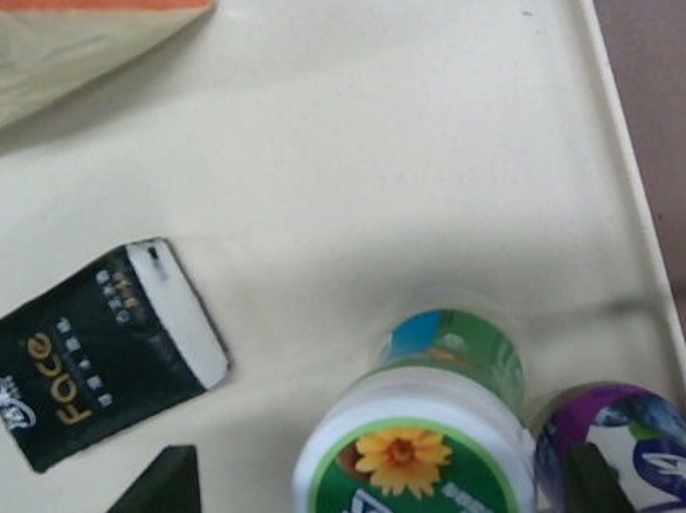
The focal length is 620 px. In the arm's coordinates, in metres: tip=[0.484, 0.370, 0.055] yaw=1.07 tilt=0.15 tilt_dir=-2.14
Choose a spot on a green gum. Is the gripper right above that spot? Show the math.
Green gum: pixel (420, 484)
Where the gripper would land: (387, 449)
Gap right in the image ~ 0.011 m
Gap up in the image ~ 0.000 m
Image right, in the arm's axes = (cos(yaw), sin(yaw)) = (cos(1.07), sin(1.07)) = (0.480, 0.877)
Image up, in the arm's axes = (-sin(yaw), cos(yaw)) = (-0.877, 0.480)
Move = gap right * image right + gap up * image up = 0.011 * (0.480, 0.877) + 0.000 * (-0.877, 0.480) = (0.005, 0.010) m
New position = tip + move = (0.484, 0.370) + (0.005, 0.010) = (0.489, 0.380) m
Distance to move = sqrt(0.005**2 + 0.010**2) = 0.011 m
Lined up (within 0.02 m)? 0.011 < 0.02, so yes
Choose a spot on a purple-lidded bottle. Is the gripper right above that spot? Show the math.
Purple-lidded bottle: pixel (644, 471)
Where the gripper would land: (387, 449)
Gap right in the image ~ 0.062 m
Gap up in the image ~ -0.004 m
Image right, in the arm's axes = (cos(yaw), sin(yaw)) = (cos(1.07), sin(1.07)) = (0.480, 0.877)
Image up, in the arm's axes = (-sin(yaw), cos(yaw)) = (-0.877, 0.480)
Move = gap right * image right + gap up * image up = 0.062 * (0.480, 0.877) + (-0.004) * (-0.877, 0.480) = (0.033, 0.052) m
New position = tip + move = (0.484, 0.370) + (0.033, 0.052) = (0.517, 0.422) m
Distance to move = sqrt(0.033**2 + 0.052**2) = 0.062 m
Lined up (within 0.02 m)? 0.062 >= 0.02, so no
